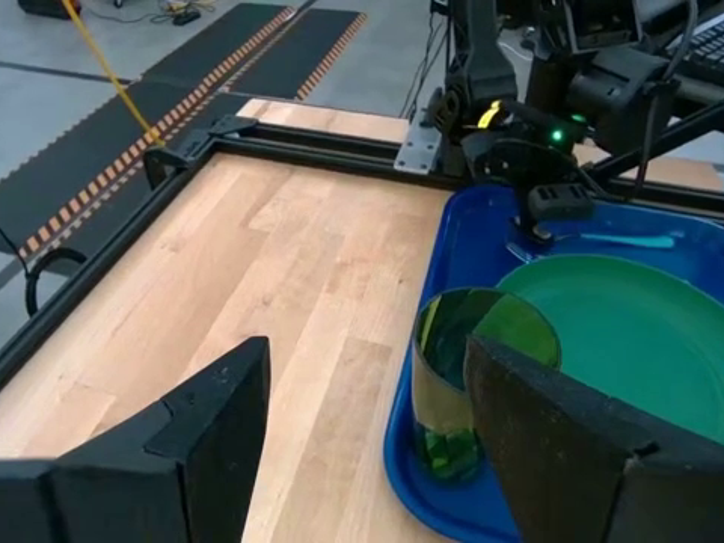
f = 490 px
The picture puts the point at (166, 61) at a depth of three hundred centimetres.
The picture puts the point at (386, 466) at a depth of thirty-nine centimetres.
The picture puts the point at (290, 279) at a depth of fifty-six centimetres.
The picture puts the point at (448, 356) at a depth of thirty-six centimetres.
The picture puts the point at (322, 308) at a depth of fifty-three centimetres.
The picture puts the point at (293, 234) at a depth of sixty-one centimetres.
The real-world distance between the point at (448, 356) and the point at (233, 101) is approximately two hundred fifty-eight centimetres.
